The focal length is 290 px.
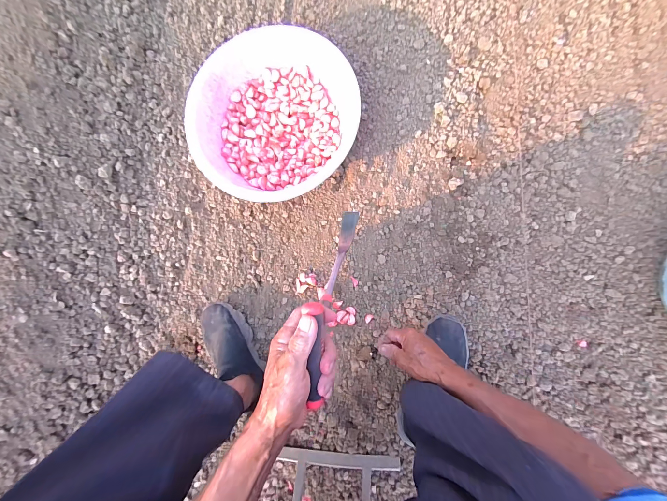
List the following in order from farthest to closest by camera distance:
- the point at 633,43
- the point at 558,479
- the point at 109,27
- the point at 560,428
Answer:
1. the point at 109,27
2. the point at 633,43
3. the point at 560,428
4. the point at 558,479

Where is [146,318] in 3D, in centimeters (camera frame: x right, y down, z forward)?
(-46.1, 16.9, 72.4)

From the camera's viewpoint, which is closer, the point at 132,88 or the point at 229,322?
the point at 229,322

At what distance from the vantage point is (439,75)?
0.702 metres

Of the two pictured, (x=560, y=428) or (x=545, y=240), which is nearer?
(x=560, y=428)

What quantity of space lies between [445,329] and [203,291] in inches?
22.49

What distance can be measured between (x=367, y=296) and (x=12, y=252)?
0.796 m

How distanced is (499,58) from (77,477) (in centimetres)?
102.7

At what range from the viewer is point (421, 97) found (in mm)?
705

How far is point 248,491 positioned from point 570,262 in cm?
72.6

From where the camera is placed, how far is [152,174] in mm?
762

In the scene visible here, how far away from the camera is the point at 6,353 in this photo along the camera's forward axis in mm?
617

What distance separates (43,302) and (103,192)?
0.918 ft

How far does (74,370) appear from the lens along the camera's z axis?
66.9 centimetres

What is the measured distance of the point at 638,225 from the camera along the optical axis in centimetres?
62.0

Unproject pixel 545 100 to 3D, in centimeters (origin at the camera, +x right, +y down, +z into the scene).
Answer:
(47.9, -33.7, 66.1)

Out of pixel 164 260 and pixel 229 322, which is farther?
pixel 164 260

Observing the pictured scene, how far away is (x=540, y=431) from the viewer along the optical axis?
0.350 metres

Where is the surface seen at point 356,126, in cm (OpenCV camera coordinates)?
(4.7, -25.4, 60.1)

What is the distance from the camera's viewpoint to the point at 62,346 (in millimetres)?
658

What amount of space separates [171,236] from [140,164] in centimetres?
21.0

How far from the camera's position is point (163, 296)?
0.735 metres

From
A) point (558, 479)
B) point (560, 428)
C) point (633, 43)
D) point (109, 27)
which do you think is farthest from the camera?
point (109, 27)
